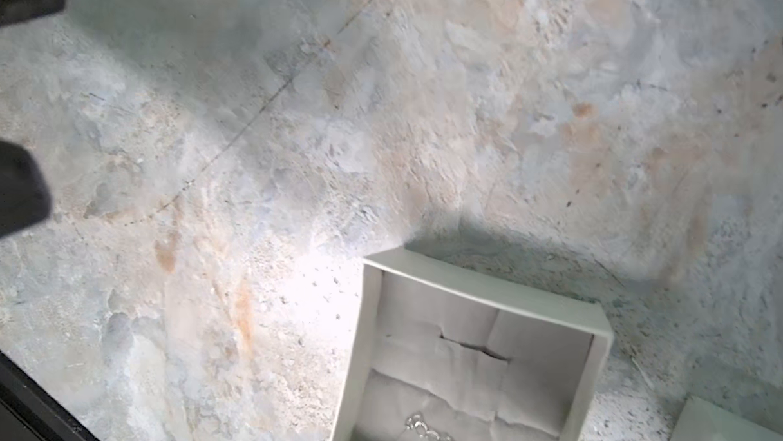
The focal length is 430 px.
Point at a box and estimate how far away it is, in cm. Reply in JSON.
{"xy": [485, 353], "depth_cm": 15.3}
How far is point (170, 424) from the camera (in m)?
0.192
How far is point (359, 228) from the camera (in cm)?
16.0
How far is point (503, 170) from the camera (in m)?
0.146
